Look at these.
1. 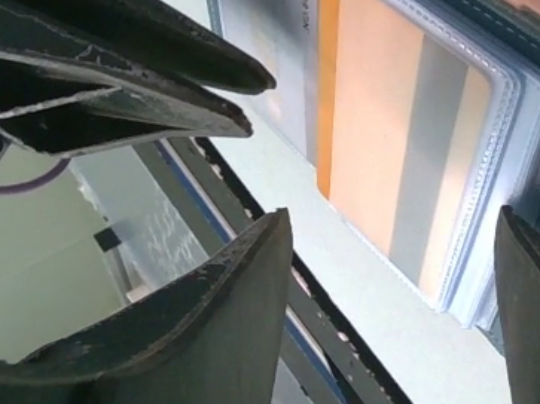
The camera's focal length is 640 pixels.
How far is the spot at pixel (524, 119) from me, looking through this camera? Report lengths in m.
Around 0.117 m

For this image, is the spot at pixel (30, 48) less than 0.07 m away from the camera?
No

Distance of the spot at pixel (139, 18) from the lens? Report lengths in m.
Around 0.175 m

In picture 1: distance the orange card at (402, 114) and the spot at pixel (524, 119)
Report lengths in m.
Around 0.039 m

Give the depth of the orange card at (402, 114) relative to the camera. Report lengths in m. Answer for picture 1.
Around 0.152 m

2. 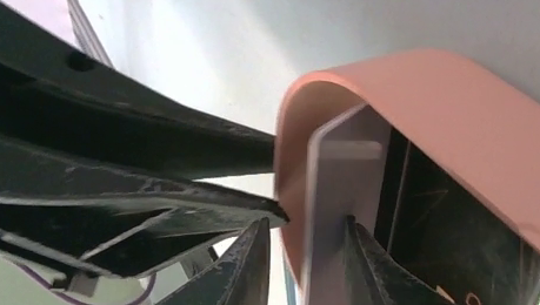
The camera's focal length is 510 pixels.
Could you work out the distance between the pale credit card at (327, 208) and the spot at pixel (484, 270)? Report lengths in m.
Around 0.049 m

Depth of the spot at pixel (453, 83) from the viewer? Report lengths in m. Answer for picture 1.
Around 0.130 m

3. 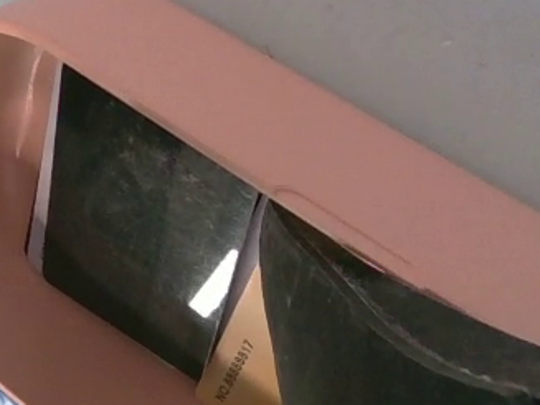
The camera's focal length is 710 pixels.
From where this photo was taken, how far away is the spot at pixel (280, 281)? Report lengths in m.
Around 0.136 m

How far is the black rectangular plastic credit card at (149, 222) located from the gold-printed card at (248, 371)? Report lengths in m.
Around 0.044 m

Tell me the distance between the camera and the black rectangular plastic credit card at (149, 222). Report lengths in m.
Around 0.168 m

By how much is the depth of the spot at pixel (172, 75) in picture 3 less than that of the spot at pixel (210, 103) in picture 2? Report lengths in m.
0.216 m

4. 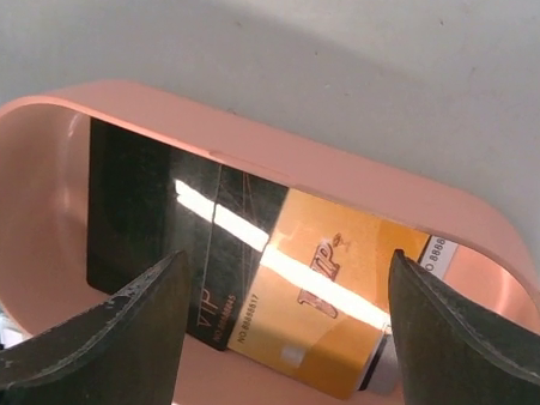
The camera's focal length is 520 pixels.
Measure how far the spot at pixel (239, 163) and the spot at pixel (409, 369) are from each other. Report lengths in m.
Around 0.069 m

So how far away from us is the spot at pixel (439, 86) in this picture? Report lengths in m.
Around 0.158 m

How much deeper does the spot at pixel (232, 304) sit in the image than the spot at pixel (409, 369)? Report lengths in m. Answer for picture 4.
Around 0.077 m

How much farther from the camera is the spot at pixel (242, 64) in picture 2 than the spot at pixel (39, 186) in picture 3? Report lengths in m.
0.097 m

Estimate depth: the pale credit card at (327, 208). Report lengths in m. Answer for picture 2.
Around 0.137 m

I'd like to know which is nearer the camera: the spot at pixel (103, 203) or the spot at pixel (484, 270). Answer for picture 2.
The spot at pixel (484, 270)

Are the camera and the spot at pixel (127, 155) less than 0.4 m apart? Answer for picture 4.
Yes

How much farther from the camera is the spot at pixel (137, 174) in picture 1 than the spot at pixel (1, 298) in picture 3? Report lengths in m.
0.362 m

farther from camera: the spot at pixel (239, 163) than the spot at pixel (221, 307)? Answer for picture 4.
No

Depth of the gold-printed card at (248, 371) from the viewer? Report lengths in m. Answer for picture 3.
Around 0.179 m

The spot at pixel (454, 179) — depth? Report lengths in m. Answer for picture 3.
Around 0.139 m

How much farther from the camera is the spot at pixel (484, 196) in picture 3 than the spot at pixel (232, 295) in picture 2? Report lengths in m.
0.049 m

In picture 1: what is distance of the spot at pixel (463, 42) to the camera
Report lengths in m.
Around 0.121 m

